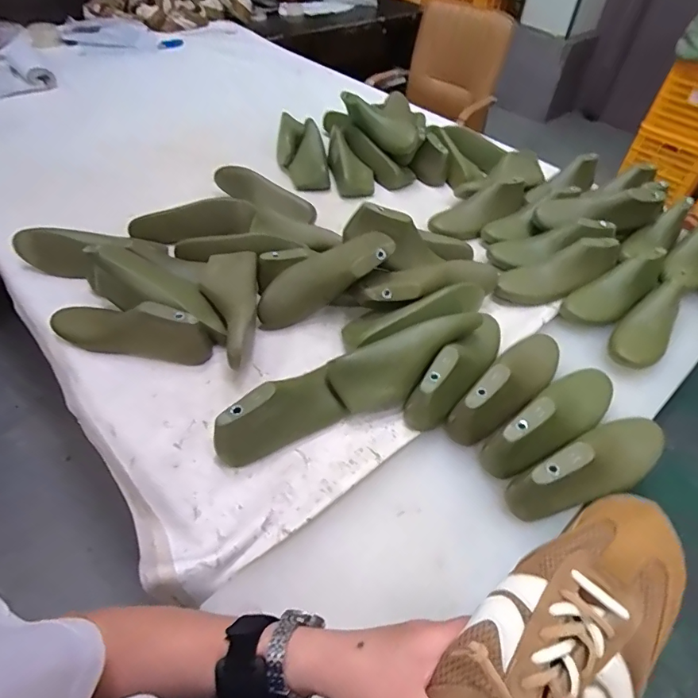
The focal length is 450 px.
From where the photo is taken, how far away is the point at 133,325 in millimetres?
744

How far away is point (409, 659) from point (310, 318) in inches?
25.47

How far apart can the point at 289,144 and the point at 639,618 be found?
48.13 inches

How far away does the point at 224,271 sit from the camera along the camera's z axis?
0.86m

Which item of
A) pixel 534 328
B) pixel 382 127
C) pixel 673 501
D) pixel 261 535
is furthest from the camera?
pixel 382 127

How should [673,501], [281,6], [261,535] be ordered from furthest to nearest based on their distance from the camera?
[281,6] → [673,501] → [261,535]

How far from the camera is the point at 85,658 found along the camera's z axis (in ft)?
0.88

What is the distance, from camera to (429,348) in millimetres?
694

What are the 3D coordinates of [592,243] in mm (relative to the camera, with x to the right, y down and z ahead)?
(486, -209, 909)

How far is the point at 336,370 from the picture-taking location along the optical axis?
67.6 centimetres

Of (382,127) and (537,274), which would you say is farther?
(382,127)

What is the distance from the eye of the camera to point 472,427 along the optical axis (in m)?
0.67

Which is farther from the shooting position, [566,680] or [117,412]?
[117,412]

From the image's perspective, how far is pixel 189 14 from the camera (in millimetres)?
2033

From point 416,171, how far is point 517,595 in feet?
3.77

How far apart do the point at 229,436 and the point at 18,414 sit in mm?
1309

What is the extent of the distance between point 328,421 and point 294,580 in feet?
0.75

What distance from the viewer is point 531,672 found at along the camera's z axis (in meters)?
0.26

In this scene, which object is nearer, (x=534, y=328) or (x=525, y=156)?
(x=534, y=328)

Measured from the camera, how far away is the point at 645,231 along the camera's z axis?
103.2cm

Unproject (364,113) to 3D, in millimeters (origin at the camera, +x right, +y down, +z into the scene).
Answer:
(40, -593, 1167)

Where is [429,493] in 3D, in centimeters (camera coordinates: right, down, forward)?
(11.4, 20.6, 63.4)

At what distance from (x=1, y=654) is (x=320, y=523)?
39.9cm
